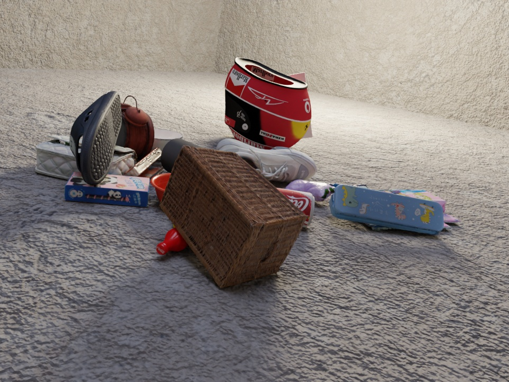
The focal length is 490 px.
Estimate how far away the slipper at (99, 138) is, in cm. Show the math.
Edges: (112, 91), (87, 183)
Actual span parallel to the image plane ≈ 18.7 cm
Span in pixels = sqrt((112 - 87)^2 + (183 - 91)^2) = 95 px
Depth = focal length * actual span / span in pixels = 490 * 18.7 / 95 = 96.5 cm
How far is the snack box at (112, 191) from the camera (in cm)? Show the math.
Edges: (65, 185), (148, 192)
Actual span parallel to the image plane ≈ 16.0 cm
Span in pixels = sqrt((148 - 65)^2 + (192 - 185)^2) = 83 px
Depth = focal length * actual span / span in pixels = 490 * 16.0 / 83 = 94.5 cm
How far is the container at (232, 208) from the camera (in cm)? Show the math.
Edges: (172, 168), (280, 267)
Actual span parallel to the image plane ≈ 21.3 cm
Span in pixels = sqrt((280 - 172)^2 + (267 - 168)^2) = 147 px
Depth = focal length * actual span / span in pixels = 490 * 21.3 / 147 = 71.0 cm
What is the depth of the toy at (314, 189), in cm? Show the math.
Edges: (286, 186), (333, 192)
Actual span parallel to the image plane ≈ 10.2 cm
Span in pixels = sqrt((333 - 286)^2 + (192 - 186)^2) = 47 px
Depth = focal length * actual span / span in pixels = 490 * 10.2 / 47 = 106.3 cm
